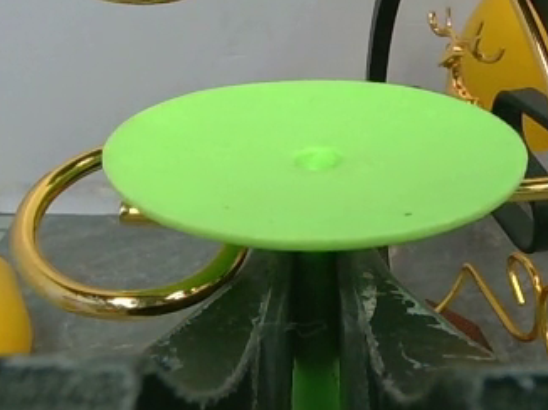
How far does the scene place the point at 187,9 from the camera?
52.7 centimetres

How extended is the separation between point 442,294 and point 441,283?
0.044ft

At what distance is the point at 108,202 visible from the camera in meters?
0.62

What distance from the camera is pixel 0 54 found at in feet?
1.87

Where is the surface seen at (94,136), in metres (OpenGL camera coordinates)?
(-0.160, 0.062, -0.603)

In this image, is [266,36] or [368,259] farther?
[266,36]

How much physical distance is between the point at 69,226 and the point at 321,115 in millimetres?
505

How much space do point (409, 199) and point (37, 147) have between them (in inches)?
22.33

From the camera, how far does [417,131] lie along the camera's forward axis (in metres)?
0.12

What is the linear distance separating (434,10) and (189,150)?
43.1 cm

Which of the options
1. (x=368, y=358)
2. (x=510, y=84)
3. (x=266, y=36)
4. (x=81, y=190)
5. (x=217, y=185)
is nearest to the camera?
(x=368, y=358)

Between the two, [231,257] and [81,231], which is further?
[81,231]

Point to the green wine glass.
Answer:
(315, 162)

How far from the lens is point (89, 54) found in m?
0.56

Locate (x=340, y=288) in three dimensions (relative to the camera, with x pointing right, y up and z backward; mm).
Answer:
(11, -13, -109)

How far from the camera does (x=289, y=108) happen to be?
0.453ft

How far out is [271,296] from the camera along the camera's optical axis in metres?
0.10

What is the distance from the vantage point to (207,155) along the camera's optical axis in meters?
0.12
